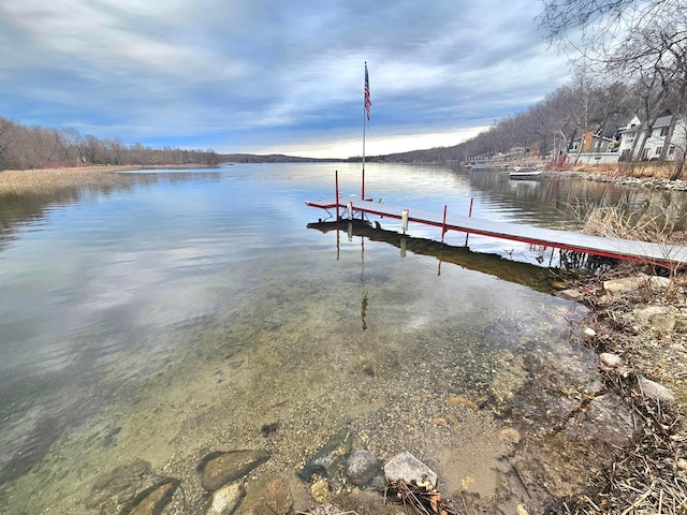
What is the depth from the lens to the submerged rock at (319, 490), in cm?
269.7
